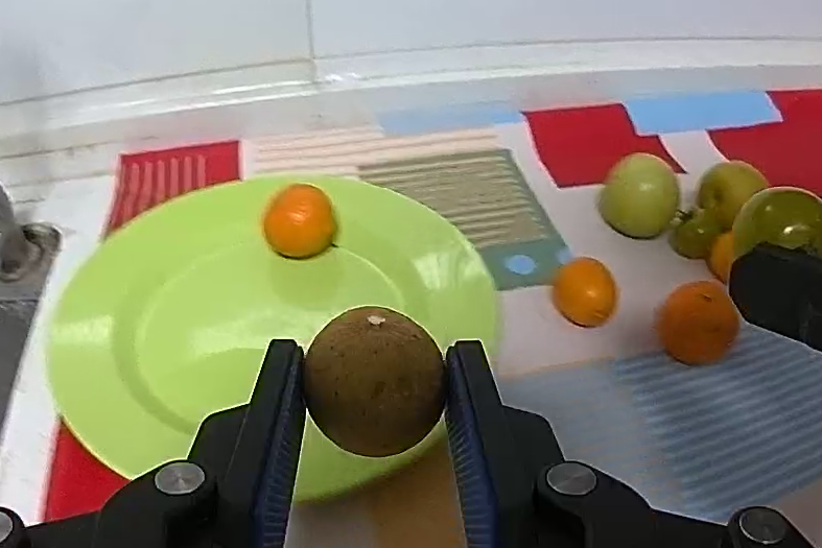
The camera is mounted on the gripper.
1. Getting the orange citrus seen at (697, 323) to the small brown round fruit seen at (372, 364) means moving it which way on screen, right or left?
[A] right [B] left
[B]
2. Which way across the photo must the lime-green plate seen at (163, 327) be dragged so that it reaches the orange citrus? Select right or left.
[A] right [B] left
[A]
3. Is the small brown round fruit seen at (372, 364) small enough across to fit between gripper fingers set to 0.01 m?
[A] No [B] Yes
[A]
